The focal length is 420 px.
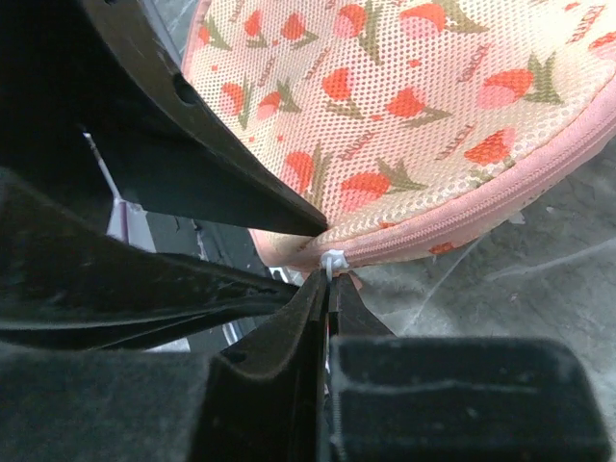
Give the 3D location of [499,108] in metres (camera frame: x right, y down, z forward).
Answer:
(0.073, -0.047, 0.153)

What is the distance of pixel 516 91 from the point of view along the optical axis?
15.2cm

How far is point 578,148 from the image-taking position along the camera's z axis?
122 millimetres

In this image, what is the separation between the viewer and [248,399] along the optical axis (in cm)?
4.5

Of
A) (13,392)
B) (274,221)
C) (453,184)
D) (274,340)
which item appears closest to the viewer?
(13,392)

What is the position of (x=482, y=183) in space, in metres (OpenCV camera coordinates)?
(0.056, -0.015, 0.129)

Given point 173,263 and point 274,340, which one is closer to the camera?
point 274,340

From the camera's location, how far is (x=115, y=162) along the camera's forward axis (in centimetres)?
13.2

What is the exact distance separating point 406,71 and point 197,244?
0.24 m

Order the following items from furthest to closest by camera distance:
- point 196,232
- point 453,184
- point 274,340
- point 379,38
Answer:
point 196,232, point 379,38, point 453,184, point 274,340

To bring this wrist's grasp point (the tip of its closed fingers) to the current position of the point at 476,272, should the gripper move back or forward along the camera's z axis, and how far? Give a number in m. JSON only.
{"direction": "forward", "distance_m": 0.050}

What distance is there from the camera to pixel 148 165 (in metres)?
0.13

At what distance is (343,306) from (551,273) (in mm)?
122

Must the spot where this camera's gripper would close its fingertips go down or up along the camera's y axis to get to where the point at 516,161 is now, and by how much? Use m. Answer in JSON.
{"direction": "up", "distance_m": 0.040}

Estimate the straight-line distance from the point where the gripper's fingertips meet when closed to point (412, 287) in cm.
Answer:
8.9

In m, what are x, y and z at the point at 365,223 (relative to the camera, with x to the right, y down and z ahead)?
(0.020, -0.003, 0.145)

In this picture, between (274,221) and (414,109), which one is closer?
(274,221)

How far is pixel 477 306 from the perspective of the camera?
7.72 inches

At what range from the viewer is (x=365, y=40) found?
219 mm

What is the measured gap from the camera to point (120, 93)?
0.339ft

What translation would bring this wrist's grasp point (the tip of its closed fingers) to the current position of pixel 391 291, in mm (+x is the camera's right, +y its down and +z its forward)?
(38, 16, 83)

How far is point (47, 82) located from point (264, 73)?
0.514 feet

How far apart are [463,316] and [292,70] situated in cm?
16.2

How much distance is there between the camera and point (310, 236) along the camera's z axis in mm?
163

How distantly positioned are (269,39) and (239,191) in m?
0.14

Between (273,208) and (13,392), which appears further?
(273,208)

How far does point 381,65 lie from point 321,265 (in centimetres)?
12.2
